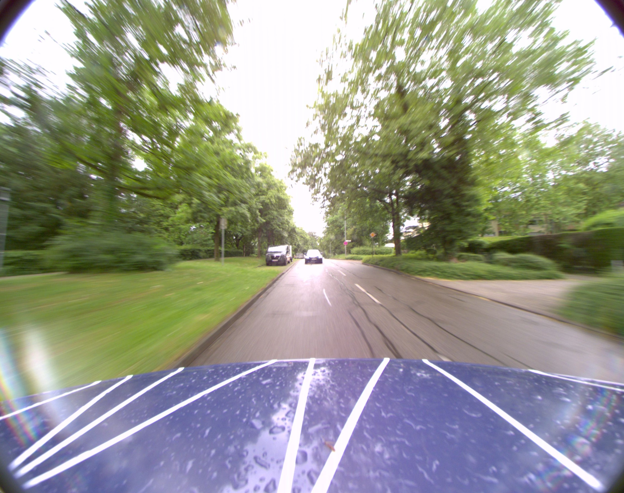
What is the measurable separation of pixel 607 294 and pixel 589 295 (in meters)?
0.57

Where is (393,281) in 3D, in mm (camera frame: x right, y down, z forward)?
(3976, 1583, 10861)

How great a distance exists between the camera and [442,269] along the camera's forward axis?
36.4ft

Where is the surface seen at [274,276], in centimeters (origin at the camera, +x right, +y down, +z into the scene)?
(-199, 143, 1131)

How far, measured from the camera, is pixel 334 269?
16.1m

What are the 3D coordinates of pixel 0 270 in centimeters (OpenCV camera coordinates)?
(-1453, 101, 1017)

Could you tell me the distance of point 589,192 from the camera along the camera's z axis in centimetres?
2948

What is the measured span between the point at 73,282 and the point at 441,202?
16409 mm

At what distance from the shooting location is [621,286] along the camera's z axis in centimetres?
445

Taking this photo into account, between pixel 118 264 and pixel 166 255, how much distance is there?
4.47ft

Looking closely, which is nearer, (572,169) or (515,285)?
(515,285)

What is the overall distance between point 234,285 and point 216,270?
12.4ft

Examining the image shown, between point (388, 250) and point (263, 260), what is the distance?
2041 centimetres

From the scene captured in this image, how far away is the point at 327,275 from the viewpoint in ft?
42.5

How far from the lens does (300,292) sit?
26.6 feet

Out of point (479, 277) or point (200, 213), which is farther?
point (200, 213)

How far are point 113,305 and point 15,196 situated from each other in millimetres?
16107

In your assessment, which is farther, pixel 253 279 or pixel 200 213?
pixel 200 213

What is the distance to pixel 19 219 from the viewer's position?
11008 mm

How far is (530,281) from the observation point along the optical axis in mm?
9750

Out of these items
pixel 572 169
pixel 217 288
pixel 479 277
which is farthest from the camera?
pixel 572 169

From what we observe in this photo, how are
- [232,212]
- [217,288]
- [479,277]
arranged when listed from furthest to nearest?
[232,212], [479,277], [217,288]

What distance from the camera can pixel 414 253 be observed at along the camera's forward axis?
2034cm
